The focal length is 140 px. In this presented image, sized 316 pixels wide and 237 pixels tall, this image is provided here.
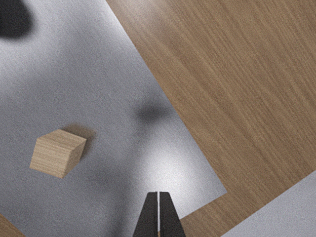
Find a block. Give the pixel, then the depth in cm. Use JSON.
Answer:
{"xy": [57, 153], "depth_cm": 15.5}

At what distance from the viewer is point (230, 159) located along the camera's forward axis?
20.6cm

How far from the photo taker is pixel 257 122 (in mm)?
196

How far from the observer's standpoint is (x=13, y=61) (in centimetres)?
17.0

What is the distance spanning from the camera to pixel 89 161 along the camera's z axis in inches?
7.84

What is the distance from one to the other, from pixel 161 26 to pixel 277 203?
1603mm

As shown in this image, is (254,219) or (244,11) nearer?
(244,11)

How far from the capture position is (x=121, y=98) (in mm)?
183

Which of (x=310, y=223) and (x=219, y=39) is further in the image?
(x=310, y=223)

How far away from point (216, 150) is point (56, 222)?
26.6cm

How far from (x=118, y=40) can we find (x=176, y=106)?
10.7cm

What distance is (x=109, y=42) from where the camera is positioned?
16.9cm

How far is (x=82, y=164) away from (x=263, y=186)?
0.890 ft

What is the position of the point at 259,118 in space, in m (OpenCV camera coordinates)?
(0.139, 0.000, 0.195)

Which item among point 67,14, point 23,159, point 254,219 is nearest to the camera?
point 67,14

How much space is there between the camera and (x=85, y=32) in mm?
166

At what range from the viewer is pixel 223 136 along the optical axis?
19.9 cm

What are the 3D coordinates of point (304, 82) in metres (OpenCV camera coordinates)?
(0.193, -0.048, 0.187)
